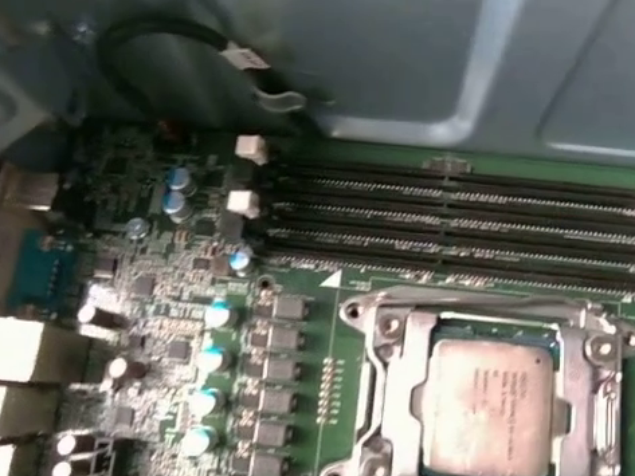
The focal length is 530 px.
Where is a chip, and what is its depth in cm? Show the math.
Position in the image: (489, 390)
Endpoints: (421, 407), (550, 414)
Size in pixels = √((550 − 421)² + (414 − 407)²) = 129 px
Real size ≈ 4.0 cm
Distance from the camera = focal length × real size / size in pixels = 530 × 4.0 / 129 = 16.4 cm
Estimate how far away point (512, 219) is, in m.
0.186
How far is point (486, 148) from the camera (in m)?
0.192
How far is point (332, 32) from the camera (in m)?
0.148
